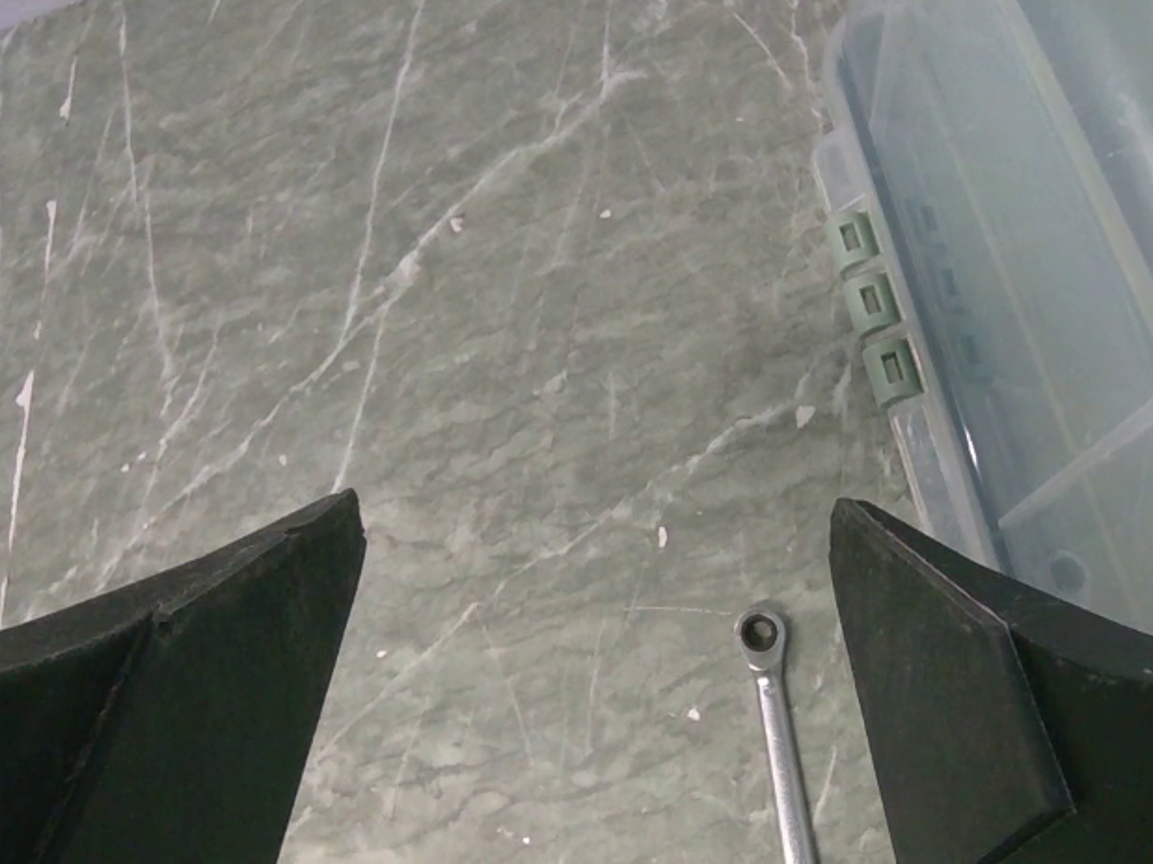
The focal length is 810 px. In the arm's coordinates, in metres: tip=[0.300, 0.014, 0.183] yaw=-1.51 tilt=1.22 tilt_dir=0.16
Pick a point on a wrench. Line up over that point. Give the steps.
Wrench: at (783, 753)
Where the gripper would land: (738, 610)
Offset right in the image ≈ 0.013 m
Offset up in the image ≈ -0.051 m
Image right, in the arm's axes = (cos(yaw), sin(yaw)) = (cos(-1.51), sin(-1.51)) = (0.061, -0.998)
Image up, in the arm's axes = (-sin(yaw), cos(yaw)) = (0.998, 0.061)
Move = offset right · image right + offset up · image up = 0.013 · (0.061, -0.998) + (-0.051) · (0.998, 0.061) = (-0.050, -0.016) m
Target = tip + move = (0.300, 0.014) + (-0.050, -0.016) = (0.250, -0.002) m
Length of the move = √((-0.050)² + (-0.016)²) = 0.052 m
Lined up to begin with (within 0.02 m)? 0.052 ≥ 0.02, so no
